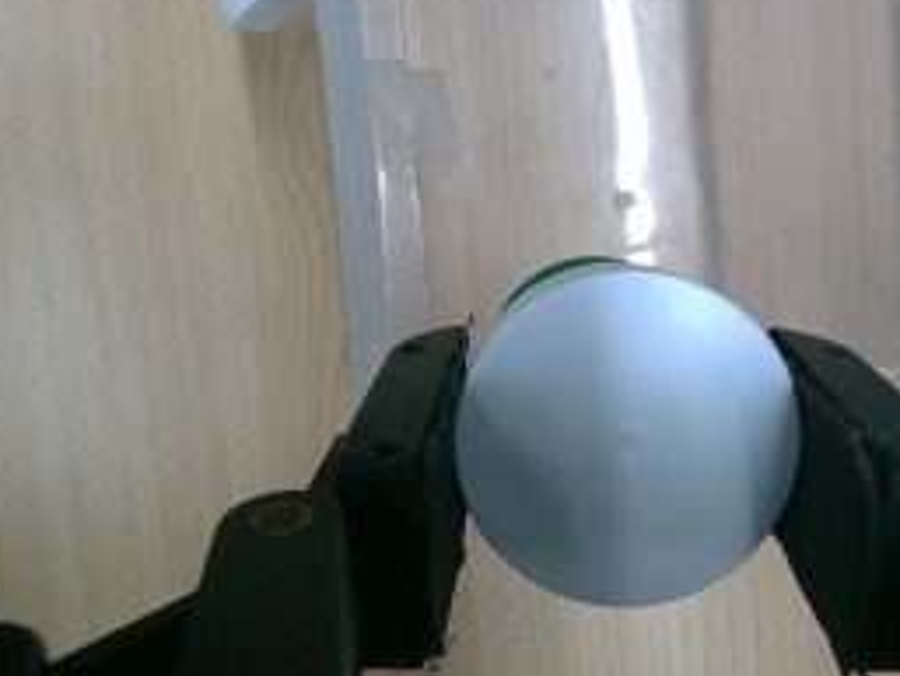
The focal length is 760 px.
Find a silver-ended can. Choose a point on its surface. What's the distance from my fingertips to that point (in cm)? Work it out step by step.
Where the fingertips would meet: pixel (608, 383), depth ≈ 11.2 cm
Silver-ended can: pixel (621, 457), depth ≈ 8.7 cm
Forward = object depth - fingertip depth = 8.7 - 11.2 = -2.5 cm
Right of the fingertips ≈ 0.0 cm
Down from the fingertips ≈ 0.7 cm
Distance = sqrt(forward^2 + right^2 + down^2) = sqrt((-2.5)^2 + 0.0^2 + 0.7^2) = 2.6 cm
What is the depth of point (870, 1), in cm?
25.8
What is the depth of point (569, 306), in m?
0.087
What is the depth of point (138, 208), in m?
0.248
